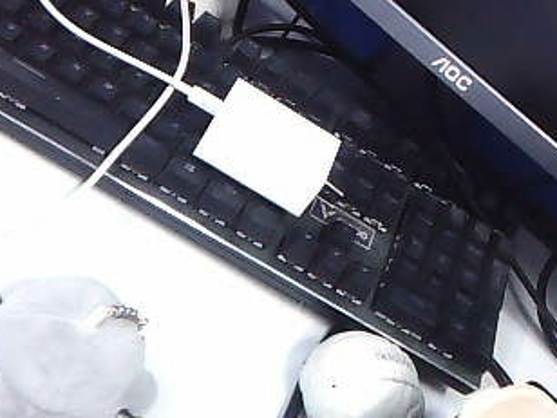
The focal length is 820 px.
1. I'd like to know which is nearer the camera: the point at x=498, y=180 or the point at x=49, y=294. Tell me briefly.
Closer: the point at x=49, y=294
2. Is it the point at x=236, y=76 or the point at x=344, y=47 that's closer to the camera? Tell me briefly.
The point at x=236, y=76.
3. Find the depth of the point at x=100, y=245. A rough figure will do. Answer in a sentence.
I'd estimate 44 cm.
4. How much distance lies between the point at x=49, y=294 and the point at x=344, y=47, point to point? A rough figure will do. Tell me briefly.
Around 32 cm, point to point.
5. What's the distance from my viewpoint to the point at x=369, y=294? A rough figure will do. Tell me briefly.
Around 46 cm.
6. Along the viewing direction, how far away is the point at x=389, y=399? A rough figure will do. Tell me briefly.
Approximately 41 cm.
